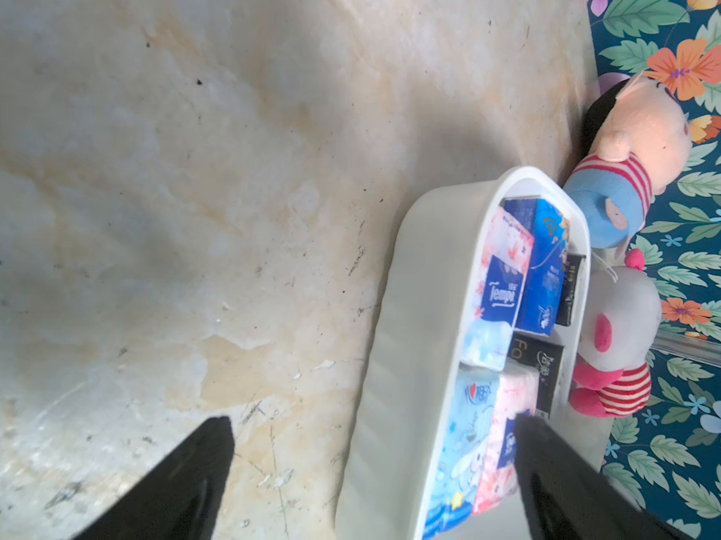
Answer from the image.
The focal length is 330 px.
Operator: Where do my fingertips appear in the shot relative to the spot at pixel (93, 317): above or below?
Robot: Below.
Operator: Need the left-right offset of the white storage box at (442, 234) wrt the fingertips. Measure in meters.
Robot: Right: 0.030 m.
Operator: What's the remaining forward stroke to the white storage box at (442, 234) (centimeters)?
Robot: 8.6 cm.
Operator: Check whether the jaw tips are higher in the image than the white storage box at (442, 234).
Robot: No.
